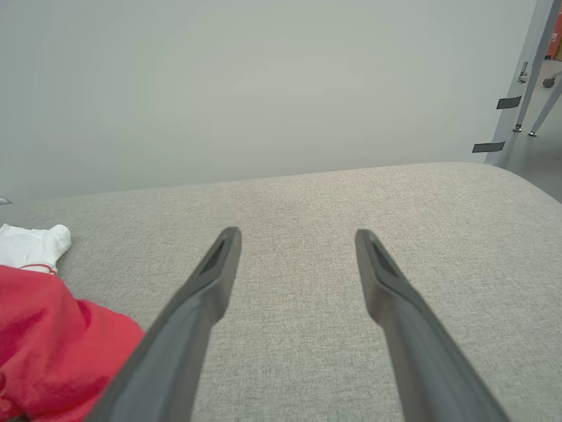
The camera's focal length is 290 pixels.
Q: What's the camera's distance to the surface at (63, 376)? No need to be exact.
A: 16 cm.
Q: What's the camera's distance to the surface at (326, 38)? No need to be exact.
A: 49 cm.
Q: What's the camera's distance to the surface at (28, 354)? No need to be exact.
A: 16 cm.
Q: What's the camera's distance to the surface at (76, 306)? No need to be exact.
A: 20 cm.
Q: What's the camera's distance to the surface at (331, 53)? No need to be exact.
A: 50 cm.
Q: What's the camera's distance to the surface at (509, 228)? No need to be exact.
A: 29 cm.
